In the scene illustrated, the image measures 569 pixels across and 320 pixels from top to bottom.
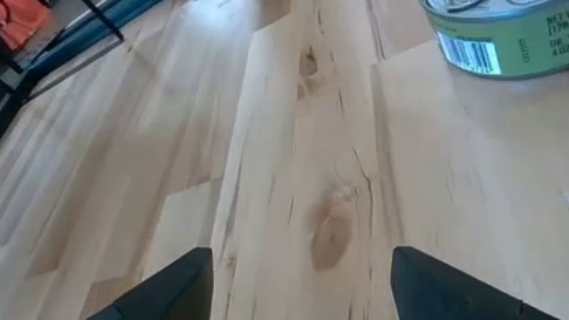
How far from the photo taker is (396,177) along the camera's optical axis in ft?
0.60

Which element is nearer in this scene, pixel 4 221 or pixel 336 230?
pixel 336 230

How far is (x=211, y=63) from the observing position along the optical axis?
35.3 centimetres

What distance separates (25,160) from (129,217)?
0.833ft

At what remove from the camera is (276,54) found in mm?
305

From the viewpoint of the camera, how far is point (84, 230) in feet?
0.97

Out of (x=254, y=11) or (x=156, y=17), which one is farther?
(x=156, y=17)

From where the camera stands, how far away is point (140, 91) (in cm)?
39.7

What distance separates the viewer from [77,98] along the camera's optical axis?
484mm

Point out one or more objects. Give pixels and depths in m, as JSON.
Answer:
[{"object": "lone tin", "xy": [546, 0], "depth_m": 0.155}]

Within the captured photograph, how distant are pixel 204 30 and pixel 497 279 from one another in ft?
1.11

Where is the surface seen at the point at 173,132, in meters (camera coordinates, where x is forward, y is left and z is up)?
(0.314, 0.079, 0.019)

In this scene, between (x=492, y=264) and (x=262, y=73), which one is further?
(x=262, y=73)

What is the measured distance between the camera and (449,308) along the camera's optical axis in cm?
7.9

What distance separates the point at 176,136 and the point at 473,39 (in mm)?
200

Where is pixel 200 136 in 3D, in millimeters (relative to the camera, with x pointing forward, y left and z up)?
(288, 55, 15)

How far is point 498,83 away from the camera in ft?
0.61

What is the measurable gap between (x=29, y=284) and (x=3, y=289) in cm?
3.4
